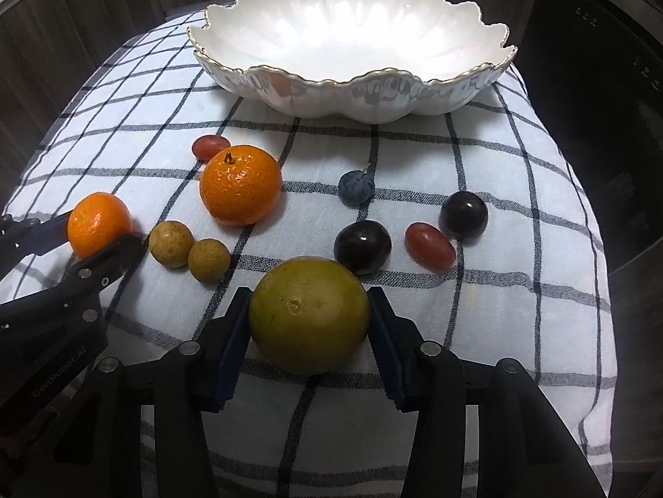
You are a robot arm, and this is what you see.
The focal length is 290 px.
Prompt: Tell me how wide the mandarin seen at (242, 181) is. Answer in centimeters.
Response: 4.5 centimeters

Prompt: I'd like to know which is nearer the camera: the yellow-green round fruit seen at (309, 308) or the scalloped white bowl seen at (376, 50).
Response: the yellow-green round fruit

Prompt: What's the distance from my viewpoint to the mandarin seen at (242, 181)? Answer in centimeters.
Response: 14.0 centimeters

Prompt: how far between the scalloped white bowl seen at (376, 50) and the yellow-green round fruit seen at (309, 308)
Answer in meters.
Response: 0.274 meters

